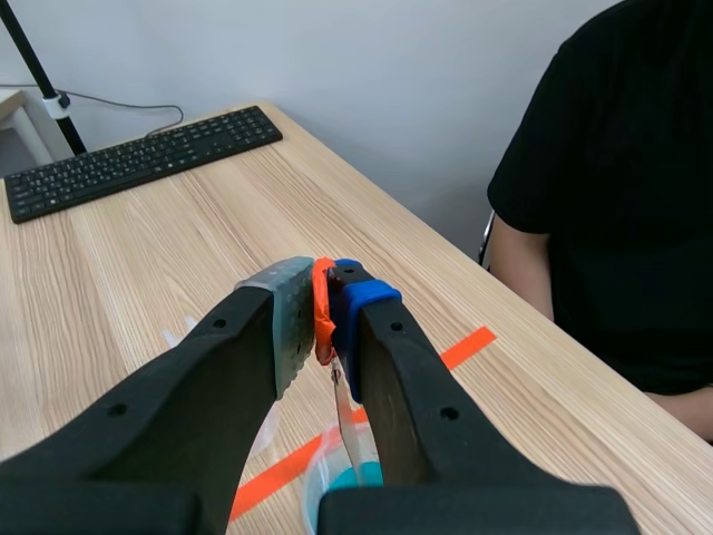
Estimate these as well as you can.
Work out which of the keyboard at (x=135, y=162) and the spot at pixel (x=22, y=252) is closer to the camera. The spot at pixel (x=22, y=252) is in front.
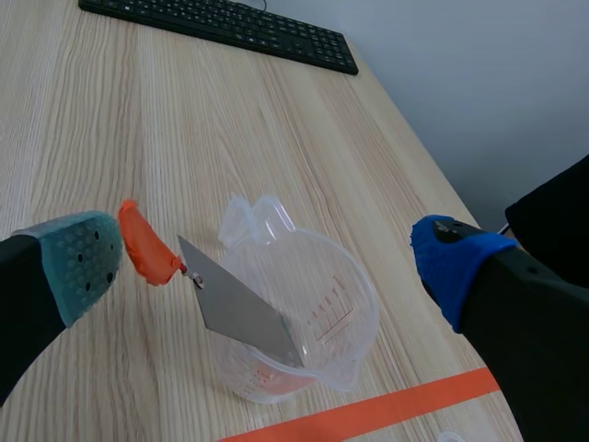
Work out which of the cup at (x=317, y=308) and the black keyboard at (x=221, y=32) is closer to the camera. The cup is in front.
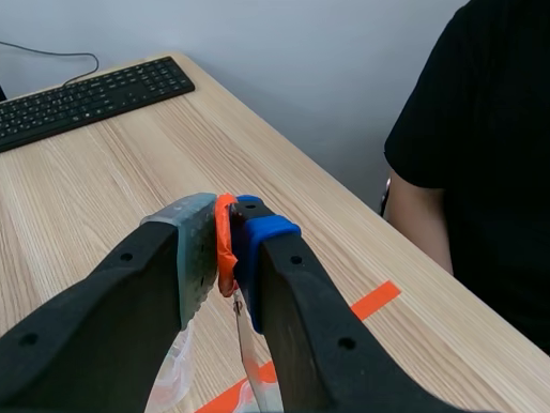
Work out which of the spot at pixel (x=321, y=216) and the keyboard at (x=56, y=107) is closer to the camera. The spot at pixel (x=321, y=216) is in front.
